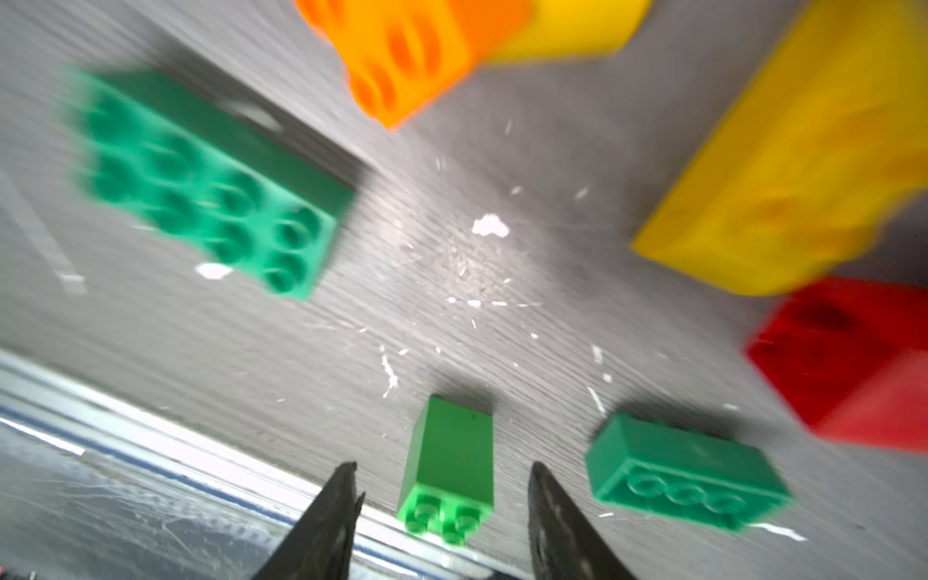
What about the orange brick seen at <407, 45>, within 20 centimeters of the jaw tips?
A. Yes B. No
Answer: A. Yes
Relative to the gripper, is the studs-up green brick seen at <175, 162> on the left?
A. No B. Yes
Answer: B. Yes
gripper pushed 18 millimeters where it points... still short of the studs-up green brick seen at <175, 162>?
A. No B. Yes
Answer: B. Yes
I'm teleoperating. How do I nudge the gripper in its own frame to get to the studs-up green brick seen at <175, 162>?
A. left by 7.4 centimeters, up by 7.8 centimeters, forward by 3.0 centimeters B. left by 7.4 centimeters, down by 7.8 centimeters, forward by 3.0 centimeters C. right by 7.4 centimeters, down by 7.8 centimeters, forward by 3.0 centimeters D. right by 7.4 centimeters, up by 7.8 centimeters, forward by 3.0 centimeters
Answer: A. left by 7.4 centimeters, up by 7.8 centimeters, forward by 3.0 centimeters
